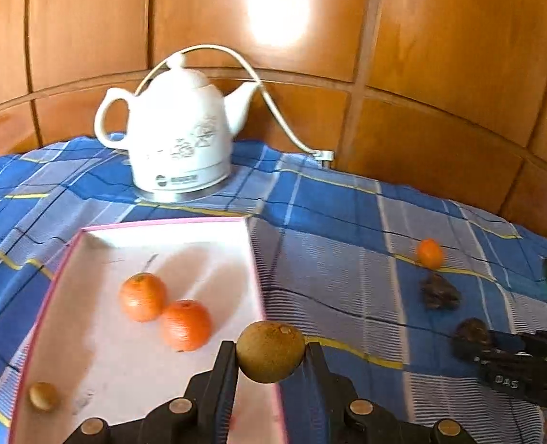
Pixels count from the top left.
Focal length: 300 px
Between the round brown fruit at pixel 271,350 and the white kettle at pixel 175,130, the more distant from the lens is the white kettle.
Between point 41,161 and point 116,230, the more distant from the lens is point 41,161.
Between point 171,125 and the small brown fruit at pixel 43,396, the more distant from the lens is point 171,125.
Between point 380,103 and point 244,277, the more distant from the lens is point 380,103.
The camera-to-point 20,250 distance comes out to 10.7 inches.
